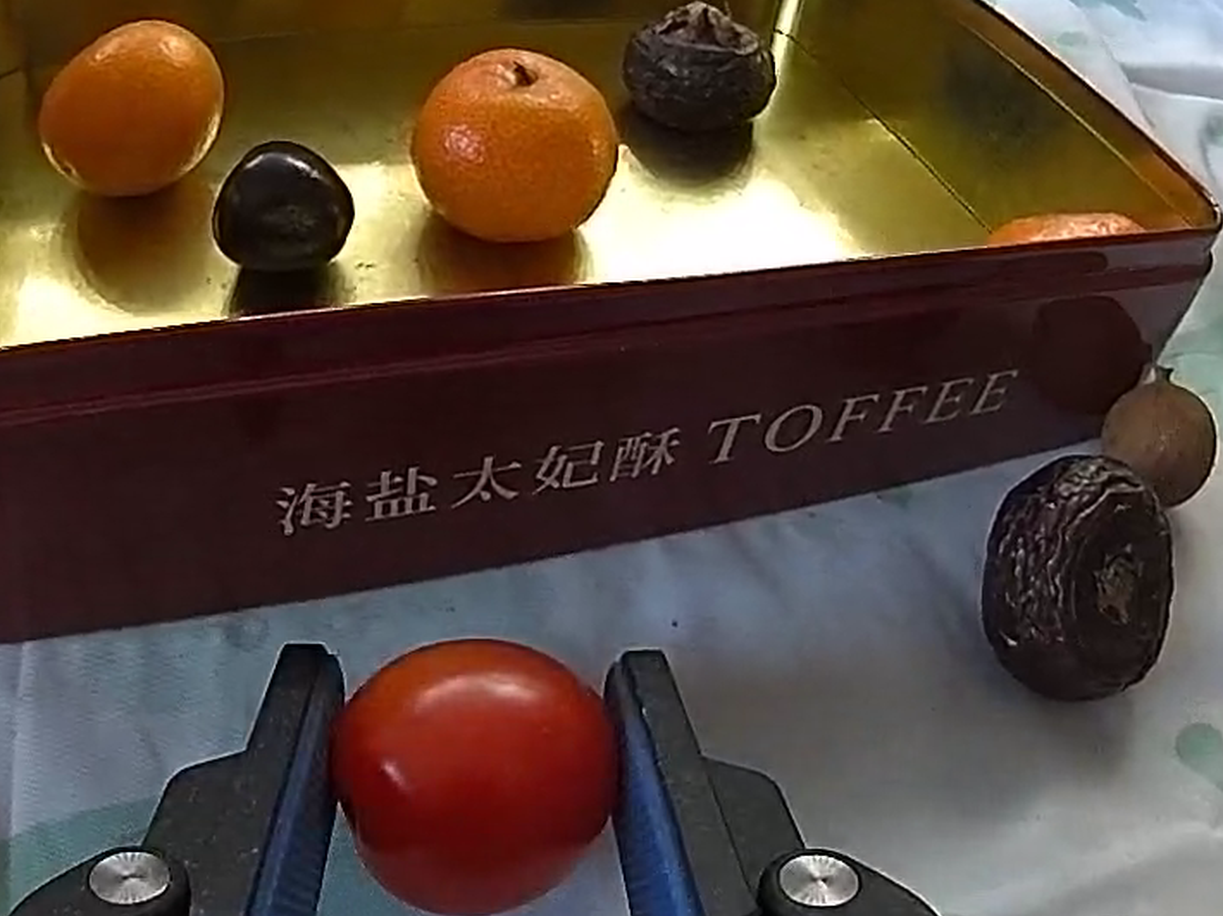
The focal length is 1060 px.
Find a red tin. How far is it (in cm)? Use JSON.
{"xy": [465, 460], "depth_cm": 13.6}
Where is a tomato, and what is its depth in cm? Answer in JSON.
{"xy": [474, 779], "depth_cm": 9.9}
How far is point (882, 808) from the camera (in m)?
0.13
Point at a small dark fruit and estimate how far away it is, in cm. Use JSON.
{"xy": [285, 205], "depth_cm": 18.6}
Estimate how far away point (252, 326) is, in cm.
11.3
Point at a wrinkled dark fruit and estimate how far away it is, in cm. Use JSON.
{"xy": [698, 68], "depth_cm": 23.7}
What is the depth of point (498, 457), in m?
0.14
